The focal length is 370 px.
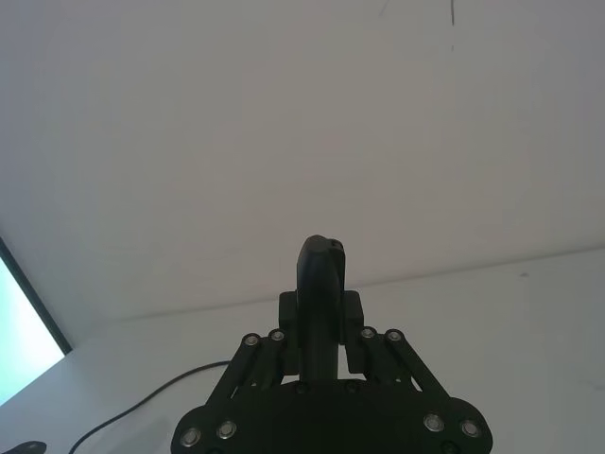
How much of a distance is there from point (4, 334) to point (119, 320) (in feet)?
0.679

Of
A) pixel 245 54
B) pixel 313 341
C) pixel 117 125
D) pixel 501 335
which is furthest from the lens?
pixel 117 125

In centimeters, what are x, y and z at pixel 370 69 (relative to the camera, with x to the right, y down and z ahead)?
(7.9, -19.0, 44.5)

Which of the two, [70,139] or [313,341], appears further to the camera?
[70,139]

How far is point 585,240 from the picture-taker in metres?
0.494

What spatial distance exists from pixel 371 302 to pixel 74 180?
1.641 ft

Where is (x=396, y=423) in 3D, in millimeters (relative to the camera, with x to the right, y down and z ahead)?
(25, 52, 98)

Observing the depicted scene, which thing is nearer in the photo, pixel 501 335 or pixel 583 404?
pixel 583 404

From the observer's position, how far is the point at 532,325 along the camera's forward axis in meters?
0.378

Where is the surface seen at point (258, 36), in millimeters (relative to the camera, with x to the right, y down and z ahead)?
(-57, -236, 457)

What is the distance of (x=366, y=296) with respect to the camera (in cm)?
52.1

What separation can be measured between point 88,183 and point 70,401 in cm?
31.9

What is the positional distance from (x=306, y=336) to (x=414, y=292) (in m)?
0.375

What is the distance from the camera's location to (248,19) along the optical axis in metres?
0.450

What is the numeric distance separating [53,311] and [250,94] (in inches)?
23.50

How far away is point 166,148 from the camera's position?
0.539 metres

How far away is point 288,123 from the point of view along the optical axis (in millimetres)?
490

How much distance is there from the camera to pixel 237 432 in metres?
0.096

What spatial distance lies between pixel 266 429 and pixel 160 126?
512 millimetres

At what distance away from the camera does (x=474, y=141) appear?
0.458 meters

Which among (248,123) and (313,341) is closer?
(313,341)

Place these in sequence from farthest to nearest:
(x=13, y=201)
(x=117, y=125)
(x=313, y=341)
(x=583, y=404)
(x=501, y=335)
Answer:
(x=13, y=201)
(x=117, y=125)
(x=501, y=335)
(x=583, y=404)
(x=313, y=341)

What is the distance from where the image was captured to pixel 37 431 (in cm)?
45.9
